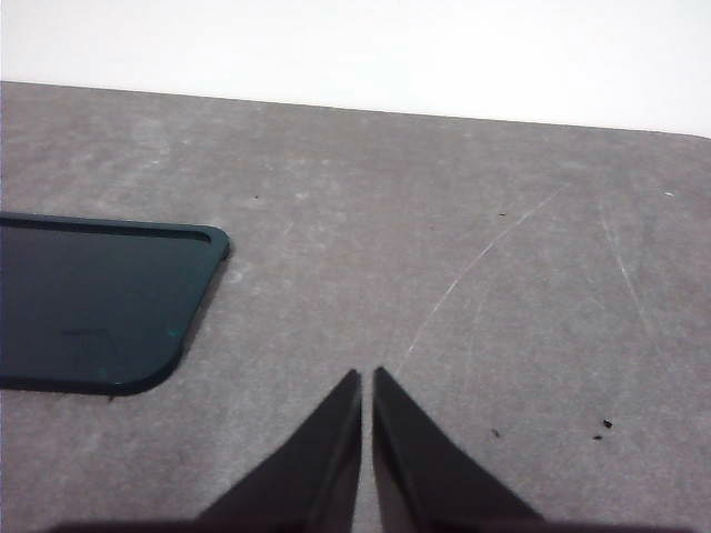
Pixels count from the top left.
Input: If I'm looking through this camera, how far away is the point at <138, 466>? I need it in m.
Output: 0.225 m.
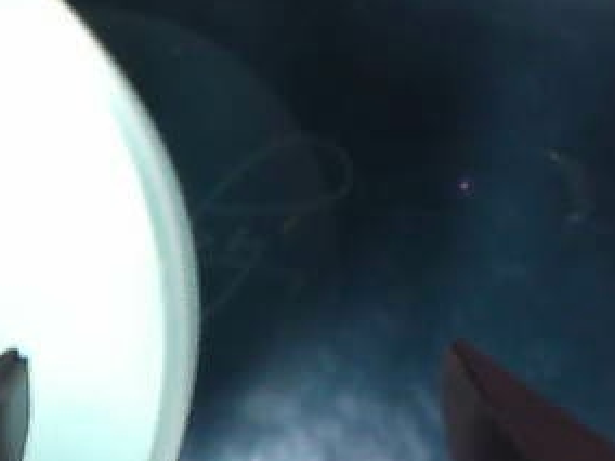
Input: If I'm looking through this camera, how far away is the point at <208, 46>? I need it in m.
Output: 0.168 m.
